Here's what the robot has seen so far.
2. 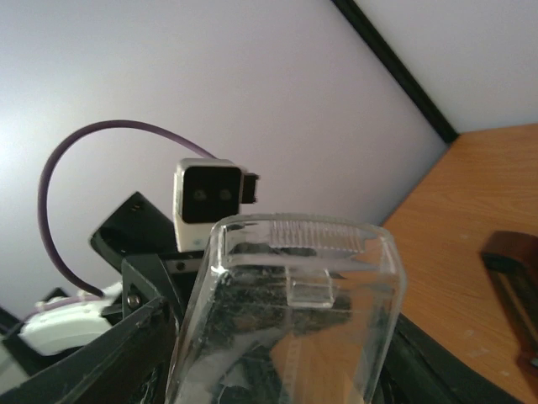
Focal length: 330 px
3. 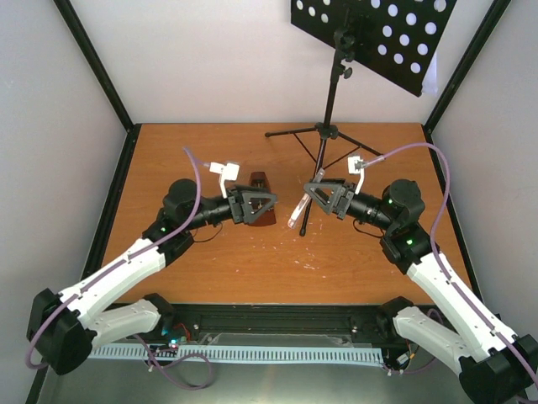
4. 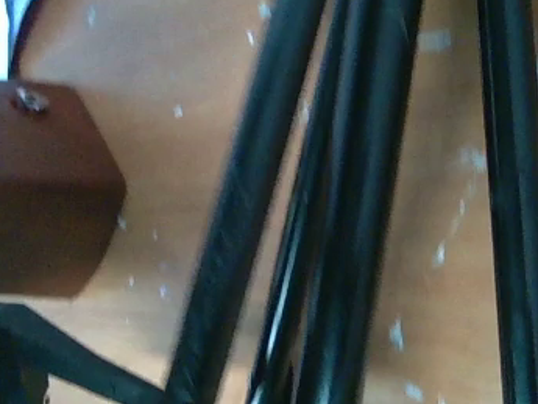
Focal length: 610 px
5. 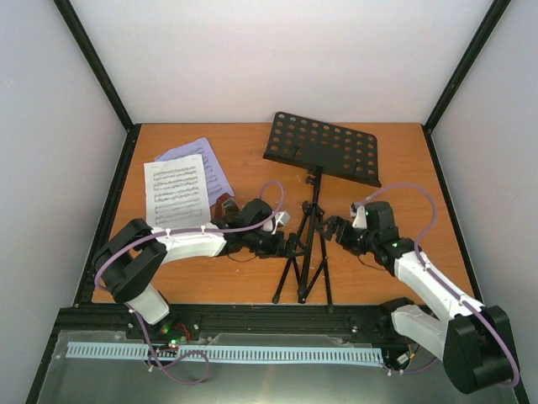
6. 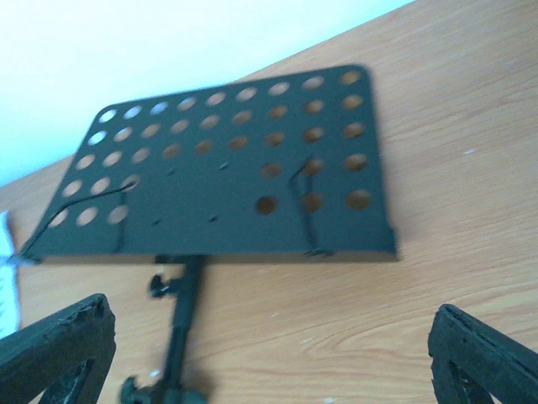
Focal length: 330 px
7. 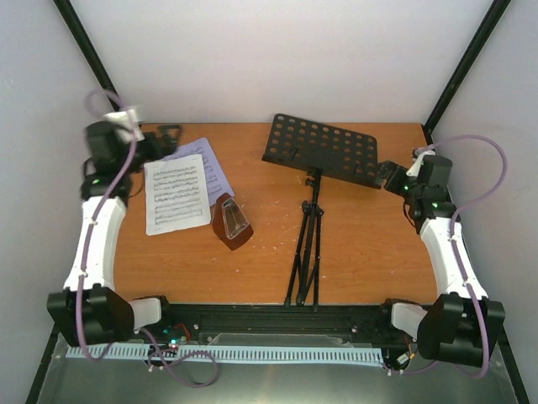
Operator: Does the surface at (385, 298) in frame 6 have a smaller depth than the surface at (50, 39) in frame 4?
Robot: yes
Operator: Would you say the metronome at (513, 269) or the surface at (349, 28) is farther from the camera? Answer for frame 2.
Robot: surface at (349, 28)
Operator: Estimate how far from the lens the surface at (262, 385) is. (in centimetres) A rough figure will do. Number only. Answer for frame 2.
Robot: 8
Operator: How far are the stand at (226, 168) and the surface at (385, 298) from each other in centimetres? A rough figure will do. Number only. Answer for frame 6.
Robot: 20
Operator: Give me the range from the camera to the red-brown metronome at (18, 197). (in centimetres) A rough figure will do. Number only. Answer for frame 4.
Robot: 29
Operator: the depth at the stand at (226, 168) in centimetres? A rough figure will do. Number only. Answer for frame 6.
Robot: 36
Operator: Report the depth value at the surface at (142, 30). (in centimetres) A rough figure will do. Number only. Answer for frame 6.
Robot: 42
